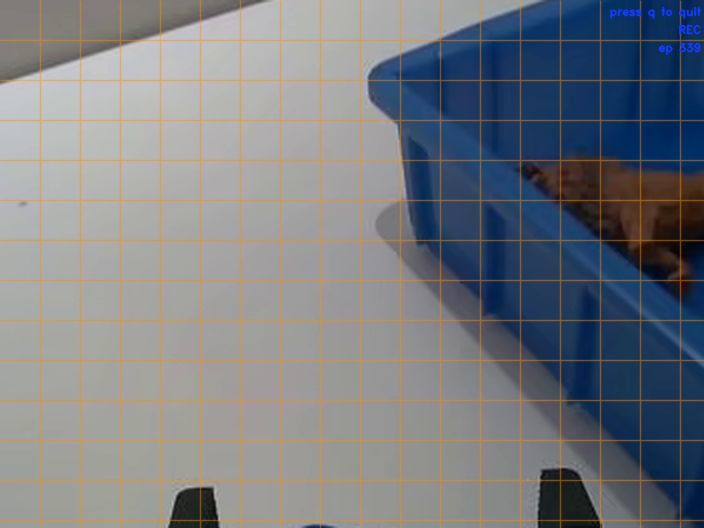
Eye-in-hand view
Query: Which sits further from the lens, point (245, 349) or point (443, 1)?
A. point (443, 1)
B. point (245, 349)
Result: A
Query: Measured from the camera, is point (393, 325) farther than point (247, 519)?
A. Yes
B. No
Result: A
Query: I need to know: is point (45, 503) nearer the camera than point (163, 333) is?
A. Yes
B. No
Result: A
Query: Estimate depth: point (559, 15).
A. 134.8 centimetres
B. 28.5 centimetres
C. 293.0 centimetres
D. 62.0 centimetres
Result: B
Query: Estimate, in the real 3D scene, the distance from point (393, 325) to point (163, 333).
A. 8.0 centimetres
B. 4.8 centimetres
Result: A
